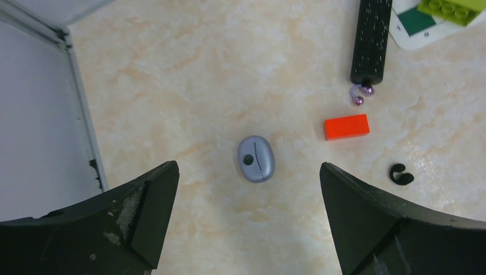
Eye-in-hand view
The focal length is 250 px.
Operator: Sliding the red block at (346, 126) straight sideways out of the frame, which way is the longer trip, right or left? Format: JSON
Robot: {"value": "left"}
Operator: In the camera image, with column numbers increasing rightward, does the red block at (346, 126) have a larger or smaller column number than the gripper? Format: JSON
Robot: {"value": "larger"}
